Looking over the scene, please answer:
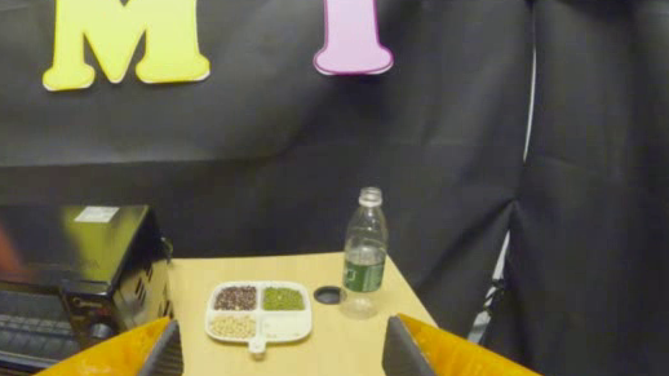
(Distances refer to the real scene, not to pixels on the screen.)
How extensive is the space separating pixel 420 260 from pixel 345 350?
50.4 cm

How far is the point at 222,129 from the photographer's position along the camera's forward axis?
0.793 m

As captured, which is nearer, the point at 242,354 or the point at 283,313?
the point at 242,354

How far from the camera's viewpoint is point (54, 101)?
0.682 metres

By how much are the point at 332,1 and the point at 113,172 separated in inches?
23.77

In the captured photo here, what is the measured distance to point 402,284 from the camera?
0.685m

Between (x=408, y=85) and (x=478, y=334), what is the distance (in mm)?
875

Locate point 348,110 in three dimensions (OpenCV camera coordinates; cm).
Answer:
(3.0, -18.1, 84.7)

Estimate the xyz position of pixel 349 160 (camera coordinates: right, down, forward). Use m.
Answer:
(0.032, -0.064, 0.877)

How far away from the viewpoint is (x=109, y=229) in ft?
1.474

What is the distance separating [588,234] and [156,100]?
95.8 cm

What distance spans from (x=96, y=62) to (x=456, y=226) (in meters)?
0.915

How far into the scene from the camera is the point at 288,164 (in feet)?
2.780

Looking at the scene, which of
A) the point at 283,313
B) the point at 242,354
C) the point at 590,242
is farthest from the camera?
the point at 590,242

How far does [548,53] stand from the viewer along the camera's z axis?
2.755 ft

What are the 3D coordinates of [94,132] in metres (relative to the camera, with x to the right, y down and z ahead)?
(-0.479, -0.123, 0.726)

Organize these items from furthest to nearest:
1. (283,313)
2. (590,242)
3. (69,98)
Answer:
(590,242) > (69,98) > (283,313)

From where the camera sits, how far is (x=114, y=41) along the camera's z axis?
69.2 cm

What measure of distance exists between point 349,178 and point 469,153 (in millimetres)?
296

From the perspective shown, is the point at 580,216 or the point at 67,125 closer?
the point at 67,125

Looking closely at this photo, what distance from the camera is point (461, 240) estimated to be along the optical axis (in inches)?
39.72

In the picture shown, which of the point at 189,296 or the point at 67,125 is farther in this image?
the point at 67,125

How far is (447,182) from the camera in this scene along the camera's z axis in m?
0.947
